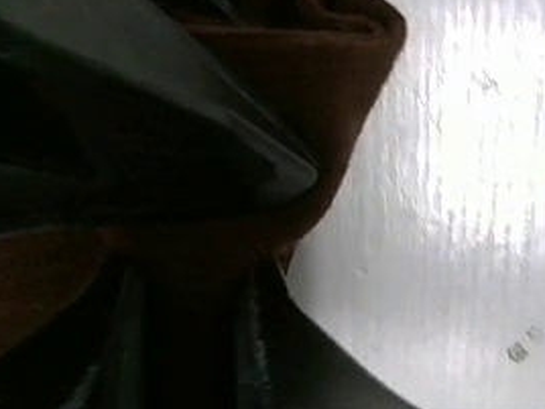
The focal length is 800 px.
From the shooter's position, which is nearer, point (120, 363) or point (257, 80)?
point (120, 363)

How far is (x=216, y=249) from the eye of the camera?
122 millimetres

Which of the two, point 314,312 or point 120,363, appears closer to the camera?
point 120,363

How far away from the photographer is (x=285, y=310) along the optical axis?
0.11 m

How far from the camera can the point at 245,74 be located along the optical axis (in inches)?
4.61

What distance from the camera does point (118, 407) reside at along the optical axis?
0.08 metres

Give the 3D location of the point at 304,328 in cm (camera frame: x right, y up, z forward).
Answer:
(0.4, -1.5, 9.9)

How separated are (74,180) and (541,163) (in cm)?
9.1

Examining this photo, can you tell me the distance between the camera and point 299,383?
82 mm

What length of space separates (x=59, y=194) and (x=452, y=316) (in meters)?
0.09

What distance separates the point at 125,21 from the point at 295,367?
0.137ft

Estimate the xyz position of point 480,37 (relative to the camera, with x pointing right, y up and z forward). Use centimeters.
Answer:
(3.8, 3.0, 14.4)

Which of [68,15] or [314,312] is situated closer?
[68,15]

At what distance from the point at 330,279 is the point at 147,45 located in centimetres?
8.3

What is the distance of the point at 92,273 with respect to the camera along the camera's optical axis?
151 mm

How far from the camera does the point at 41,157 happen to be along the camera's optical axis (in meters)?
0.10

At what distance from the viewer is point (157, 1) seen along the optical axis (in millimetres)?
120
